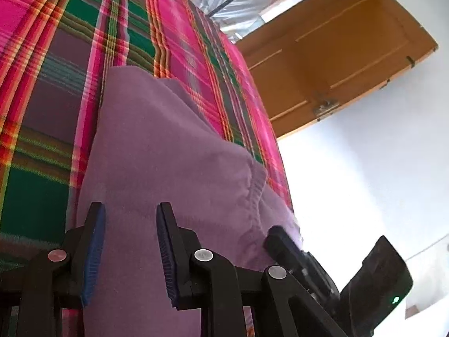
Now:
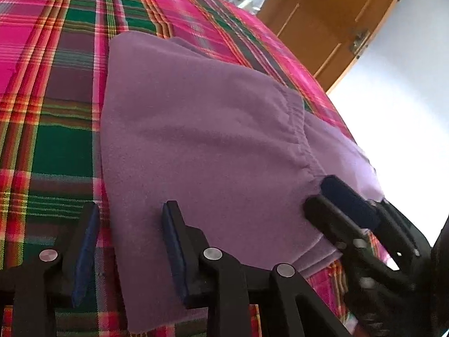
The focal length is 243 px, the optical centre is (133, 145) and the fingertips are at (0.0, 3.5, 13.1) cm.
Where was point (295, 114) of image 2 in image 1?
[255, 190]
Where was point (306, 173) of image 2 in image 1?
[252, 249]
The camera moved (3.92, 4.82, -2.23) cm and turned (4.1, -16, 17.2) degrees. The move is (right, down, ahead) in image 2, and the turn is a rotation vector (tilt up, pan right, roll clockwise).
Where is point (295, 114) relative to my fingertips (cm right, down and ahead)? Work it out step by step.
Match in image 1: (255, 190)
Lens distortion: too large to triangulate
Depth ≈ 20.2 cm
Right of the camera ≈ 16.2 cm
Down from the camera ≈ -3.1 cm
From the fingertips = (right, down, depth) − fingertips = (16.2, -3.1, 20.2) − (0.0, 3.5, 13.1) = (16.2, -6.6, 7.1) cm
If I closed now, would that point be between the fingertips? no
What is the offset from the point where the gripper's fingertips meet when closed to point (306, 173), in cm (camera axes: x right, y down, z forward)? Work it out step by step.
Match in image 1: (252, 249)
Lens distortion: large, but it has little effect on this depth
Without the rotation = (252, 249) rotated by (-4.1, 16, -17.2) degrees = (397, 234)
Disparity in x = 397 − 306 = 91 px
Pixels from centre = 397 − 133 = 264 px
Depth = (focal length × move right − pixels from centre × move ahead) ÷ disparity = (243 × 3.92 − 264 × (-2.23)) ÷ 91 = (952.56 − (-588.72)) ÷ 91 = 1541.28 ÷ 91 = 16.9 cm
Right of the camera ≈ 14.9 cm
Down from the camera ≈ 2.4 cm
From the fingertips = (right, down, depth) − fingertips = (14.9, 2.4, 16.9) − (0.0, 3.5, 13.1) = (14.9, -1.1, 3.8) cm
If I closed now, would that point be between the fingertips? no
